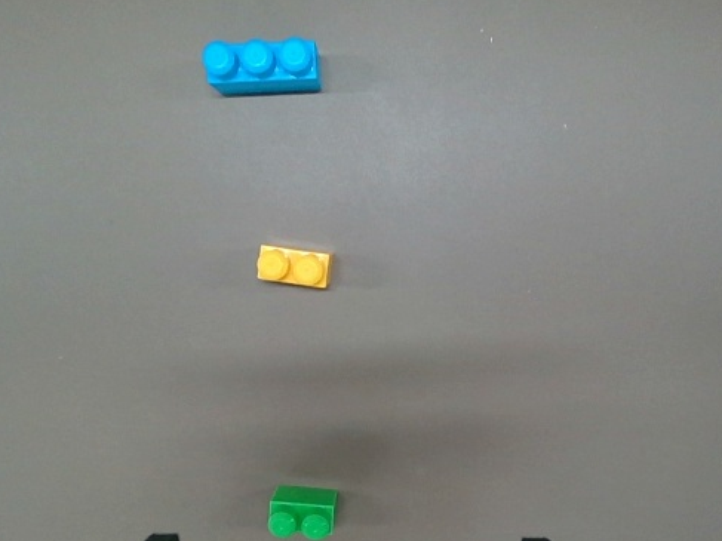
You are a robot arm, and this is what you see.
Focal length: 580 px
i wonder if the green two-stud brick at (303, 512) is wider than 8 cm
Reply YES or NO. NO.
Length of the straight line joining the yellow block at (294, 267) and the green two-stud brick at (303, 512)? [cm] 23.4 cm.
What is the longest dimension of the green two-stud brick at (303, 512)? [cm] 6.5 cm.
